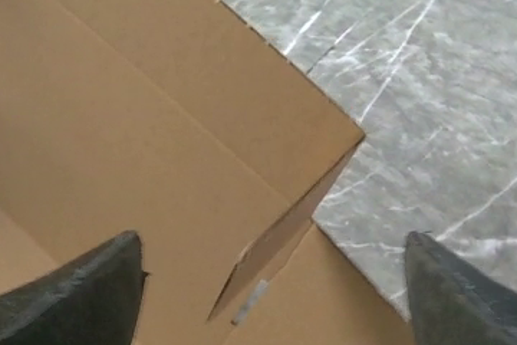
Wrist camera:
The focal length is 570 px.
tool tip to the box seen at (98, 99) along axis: 11 centimeters.
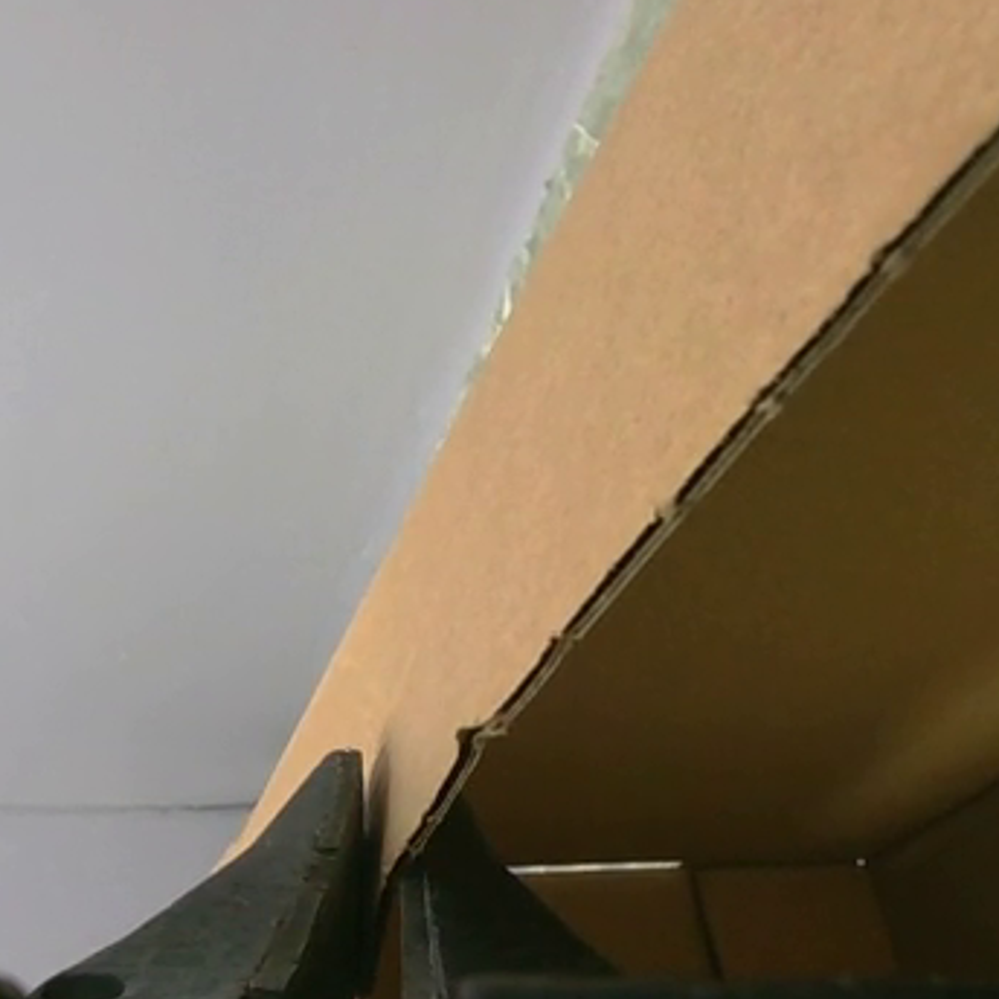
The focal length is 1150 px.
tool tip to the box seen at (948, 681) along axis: 5 centimeters.
